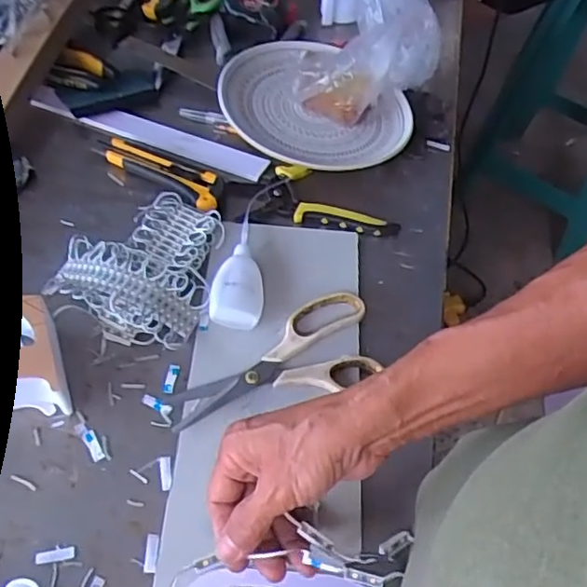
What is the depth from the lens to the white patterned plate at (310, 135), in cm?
68.5
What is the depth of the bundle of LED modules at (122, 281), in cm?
55.8
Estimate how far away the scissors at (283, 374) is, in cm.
52.2
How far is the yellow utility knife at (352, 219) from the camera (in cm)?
61.6
